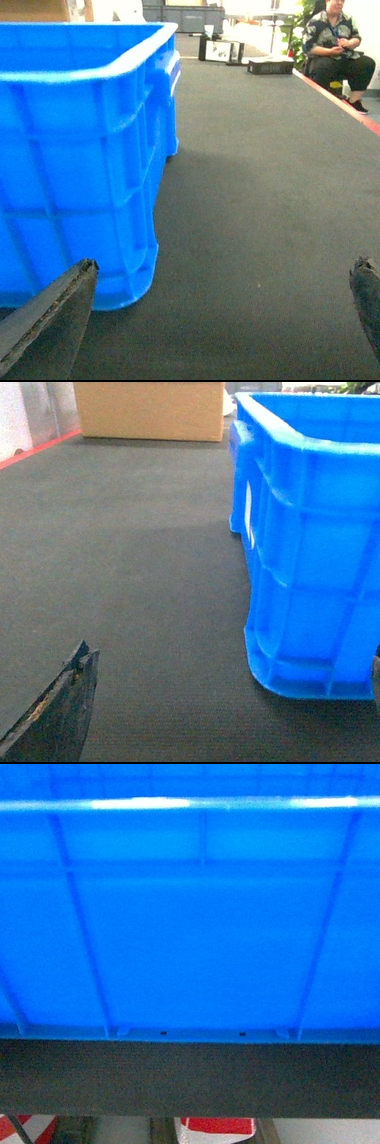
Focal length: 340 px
Query: For this image, determine the depth of the dark matted bench at <100, 580>. I need it in millimeters.
Result: approximately 366 millimetres
Query: Is point <268, 595> more than 400 millimetres from where the picture was taken? Write 1 for yes and 0 for no.
Result: 0
Query: hey which is further back, point <61, 495> or point <309, 497>
Result: point <61, 495>
Query: How much is the distance from point <334, 602> to point <309, 497> in millimeters?
Result: approximately 66 millimetres
Query: Tell me if point <334, 602> is beyond 300 millimetres from the camera. Write 1 for yes and 0 for no.
Result: 0
Query: Checking: how far is point <20, 754> from my camera right now in millimeters?
Result: approximately 66 millimetres
